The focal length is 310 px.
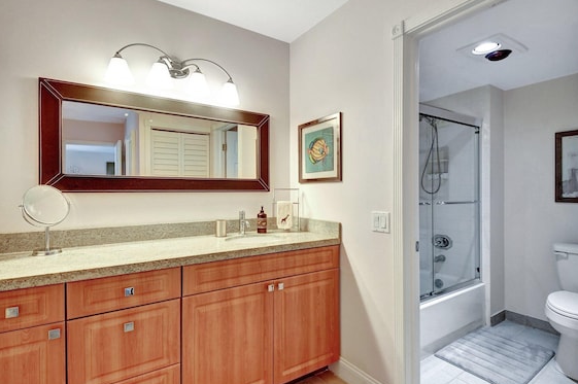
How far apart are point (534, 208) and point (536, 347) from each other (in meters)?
1.16

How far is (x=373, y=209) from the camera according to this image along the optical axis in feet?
5.81

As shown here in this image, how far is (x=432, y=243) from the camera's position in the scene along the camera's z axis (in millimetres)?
3023

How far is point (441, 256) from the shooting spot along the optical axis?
3035 mm

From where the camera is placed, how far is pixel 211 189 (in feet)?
6.84

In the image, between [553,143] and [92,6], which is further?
[553,143]

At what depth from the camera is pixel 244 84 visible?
7.37 feet

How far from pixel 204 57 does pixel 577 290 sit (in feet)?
10.7

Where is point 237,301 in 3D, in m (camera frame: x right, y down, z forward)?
(-0.27, 0.57, 1.56)

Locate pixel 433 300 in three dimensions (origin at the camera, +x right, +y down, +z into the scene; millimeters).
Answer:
(1121, 846, 2429)

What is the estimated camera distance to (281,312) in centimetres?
172

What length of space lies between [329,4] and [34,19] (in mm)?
1660

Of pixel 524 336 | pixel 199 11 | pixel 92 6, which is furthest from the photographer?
pixel 524 336

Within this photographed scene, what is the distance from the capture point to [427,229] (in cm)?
299

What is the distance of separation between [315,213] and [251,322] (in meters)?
0.88

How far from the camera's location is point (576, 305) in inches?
83.5

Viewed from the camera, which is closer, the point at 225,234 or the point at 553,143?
the point at 225,234

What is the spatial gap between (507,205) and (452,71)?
4.55ft

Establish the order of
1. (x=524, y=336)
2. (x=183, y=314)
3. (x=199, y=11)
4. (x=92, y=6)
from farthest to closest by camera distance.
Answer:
1. (x=524, y=336)
2. (x=199, y=11)
3. (x=92, y=6)
4. (x=183, y=314)

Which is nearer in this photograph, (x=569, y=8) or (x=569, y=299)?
(x=569, y=8)

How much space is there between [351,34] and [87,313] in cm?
202

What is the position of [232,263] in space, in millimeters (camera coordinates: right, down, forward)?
(-292, 364, 1545)

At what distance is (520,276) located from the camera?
288cm
